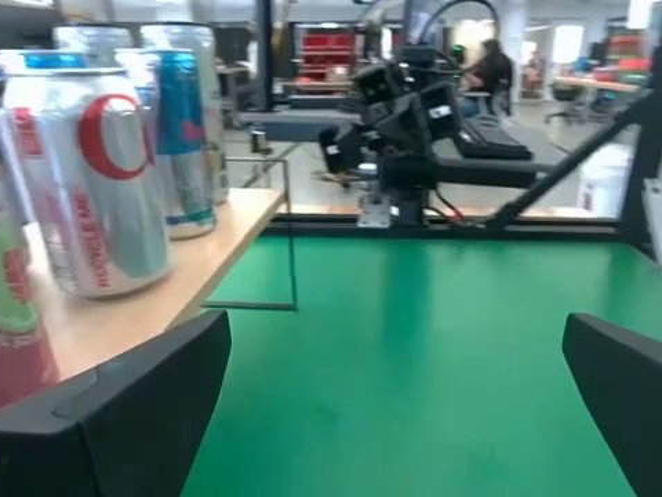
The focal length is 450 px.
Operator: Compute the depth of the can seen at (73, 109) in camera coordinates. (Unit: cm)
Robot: 21.8 cm
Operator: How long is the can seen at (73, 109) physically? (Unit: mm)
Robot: 121 mm
